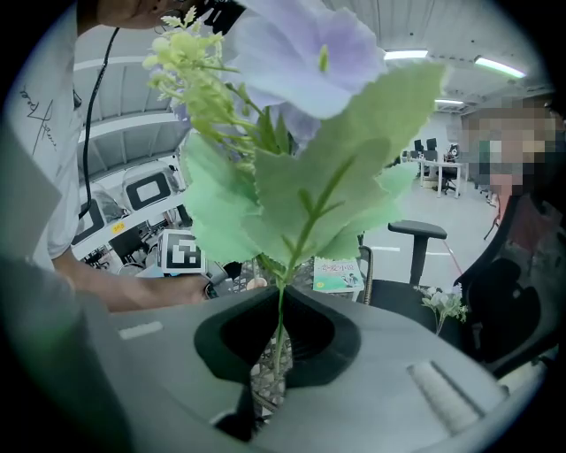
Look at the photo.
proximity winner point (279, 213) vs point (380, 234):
point (279, 213)
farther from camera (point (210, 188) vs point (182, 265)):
point (182, 265)
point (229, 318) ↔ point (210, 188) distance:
3.1 inches
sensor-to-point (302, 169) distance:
2.6 inches
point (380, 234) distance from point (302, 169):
79.4 inches
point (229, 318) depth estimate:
2.2 inches
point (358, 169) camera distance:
2.5 inches
